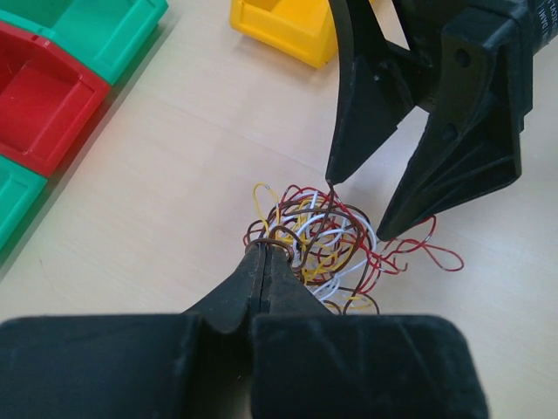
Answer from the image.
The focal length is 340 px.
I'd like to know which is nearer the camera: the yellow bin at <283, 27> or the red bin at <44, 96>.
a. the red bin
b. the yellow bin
b

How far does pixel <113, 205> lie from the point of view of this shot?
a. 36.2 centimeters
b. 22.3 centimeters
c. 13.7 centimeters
a

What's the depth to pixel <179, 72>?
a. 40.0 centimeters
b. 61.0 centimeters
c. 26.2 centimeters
a

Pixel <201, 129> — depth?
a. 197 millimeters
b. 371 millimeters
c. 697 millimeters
b

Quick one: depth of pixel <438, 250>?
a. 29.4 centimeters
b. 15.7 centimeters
a

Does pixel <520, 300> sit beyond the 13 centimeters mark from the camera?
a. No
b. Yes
b

